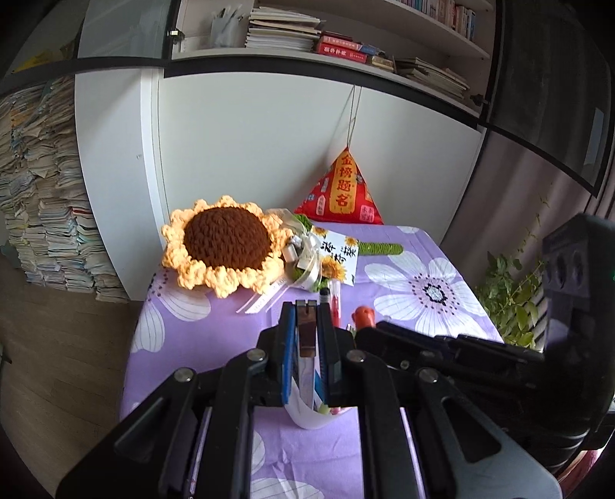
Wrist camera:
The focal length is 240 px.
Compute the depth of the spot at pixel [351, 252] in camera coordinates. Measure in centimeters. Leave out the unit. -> 39.4
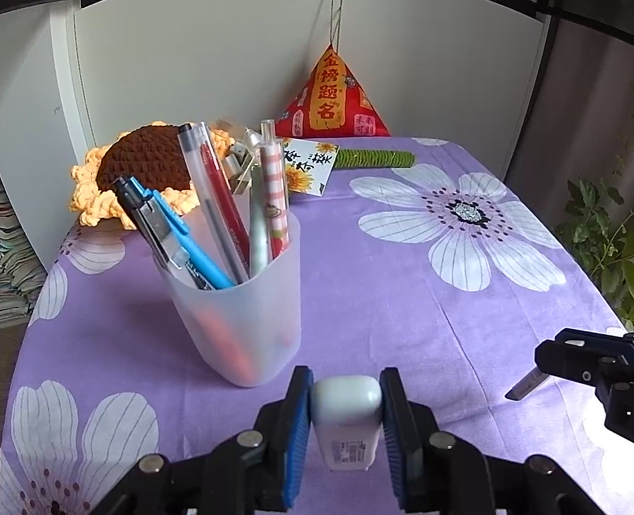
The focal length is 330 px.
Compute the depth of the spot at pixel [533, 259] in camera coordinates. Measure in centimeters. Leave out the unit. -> 29.4
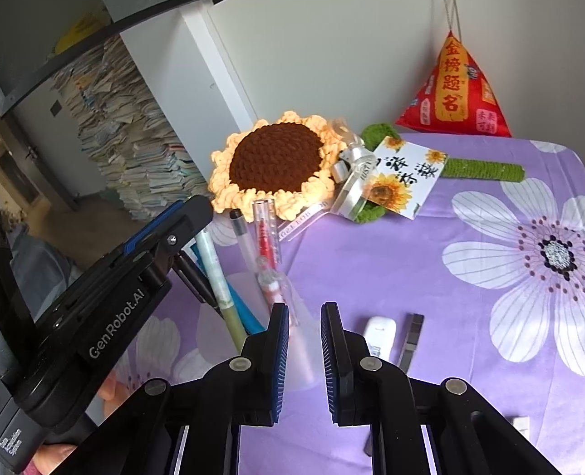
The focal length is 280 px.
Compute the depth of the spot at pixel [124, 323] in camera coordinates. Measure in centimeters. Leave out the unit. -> 8.3
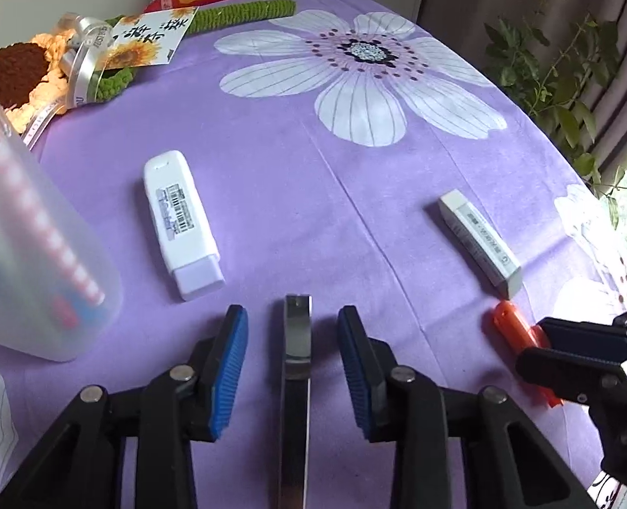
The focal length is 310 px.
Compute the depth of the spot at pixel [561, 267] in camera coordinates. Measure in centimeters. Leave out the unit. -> 14.5
